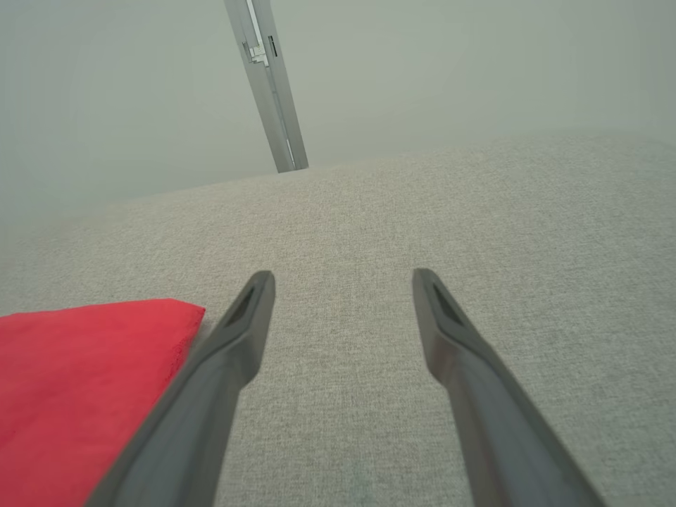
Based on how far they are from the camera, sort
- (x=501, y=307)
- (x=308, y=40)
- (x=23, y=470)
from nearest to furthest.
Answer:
(x=23, y=470)
(x=501, y=307)
(x=308, y=40)

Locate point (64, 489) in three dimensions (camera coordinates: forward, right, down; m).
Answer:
(0.144, -0.120, 0.104)

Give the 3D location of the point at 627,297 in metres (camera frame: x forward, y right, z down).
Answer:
(0.206, 0.173, 0.026)

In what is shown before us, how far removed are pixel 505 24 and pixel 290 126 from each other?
16.35 inches

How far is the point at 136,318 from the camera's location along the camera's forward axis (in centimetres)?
22.1

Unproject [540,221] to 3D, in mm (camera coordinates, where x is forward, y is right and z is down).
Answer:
(271, 158, -25)

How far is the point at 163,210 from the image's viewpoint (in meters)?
0.407

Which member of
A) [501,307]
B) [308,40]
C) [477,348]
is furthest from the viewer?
[308,40]

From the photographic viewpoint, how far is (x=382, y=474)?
0.153 m

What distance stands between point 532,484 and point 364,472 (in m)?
0.119

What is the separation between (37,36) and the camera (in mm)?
599

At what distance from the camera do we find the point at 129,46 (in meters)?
0.610

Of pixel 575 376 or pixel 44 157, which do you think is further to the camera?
pixel 44 157

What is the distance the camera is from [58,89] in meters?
0.657

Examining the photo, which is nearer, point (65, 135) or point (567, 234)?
point (567, 234)

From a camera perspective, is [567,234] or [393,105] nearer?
[567,234]

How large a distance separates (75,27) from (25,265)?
19.64 inches

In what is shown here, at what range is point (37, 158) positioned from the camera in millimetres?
743

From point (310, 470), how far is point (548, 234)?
0.226 m

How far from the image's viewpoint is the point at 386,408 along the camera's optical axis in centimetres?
17.7

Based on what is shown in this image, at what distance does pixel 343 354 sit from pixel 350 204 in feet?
0.555

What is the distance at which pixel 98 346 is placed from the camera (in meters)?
0.203

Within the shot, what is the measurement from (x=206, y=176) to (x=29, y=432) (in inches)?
26.32
